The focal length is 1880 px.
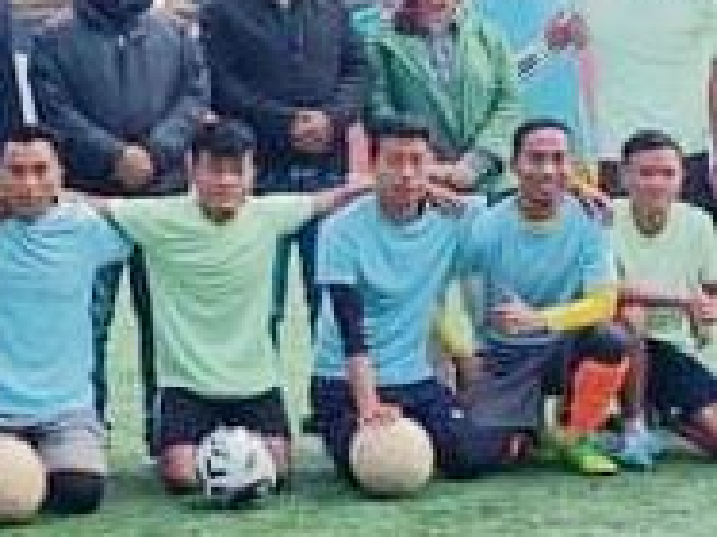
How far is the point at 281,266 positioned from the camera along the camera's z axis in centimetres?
624

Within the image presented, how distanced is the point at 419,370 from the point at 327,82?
103 centimetres

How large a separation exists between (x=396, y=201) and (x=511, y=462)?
2.83ft

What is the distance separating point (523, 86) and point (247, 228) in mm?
1461

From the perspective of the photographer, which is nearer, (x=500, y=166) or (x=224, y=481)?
(x=224, y=481)

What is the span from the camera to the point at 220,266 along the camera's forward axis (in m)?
5.71

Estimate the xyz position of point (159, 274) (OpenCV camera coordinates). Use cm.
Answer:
(-60, 2, 574)

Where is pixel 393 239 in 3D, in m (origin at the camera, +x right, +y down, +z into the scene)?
(0.10, -0.09, 5.84)

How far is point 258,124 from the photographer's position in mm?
6182

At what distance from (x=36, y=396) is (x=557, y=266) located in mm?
1689

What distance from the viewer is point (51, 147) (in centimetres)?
546

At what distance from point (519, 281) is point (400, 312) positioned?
0.42 meters

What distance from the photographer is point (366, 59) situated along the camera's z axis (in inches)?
252

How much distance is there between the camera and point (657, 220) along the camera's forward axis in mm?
6258

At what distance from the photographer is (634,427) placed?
19.7 feet

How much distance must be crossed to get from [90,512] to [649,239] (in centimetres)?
211

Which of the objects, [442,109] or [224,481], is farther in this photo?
[442,109]

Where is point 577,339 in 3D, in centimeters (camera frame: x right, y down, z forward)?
(65, 21, 591)

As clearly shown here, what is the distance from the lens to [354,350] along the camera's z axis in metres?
5.68

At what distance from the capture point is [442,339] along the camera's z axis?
6.08m
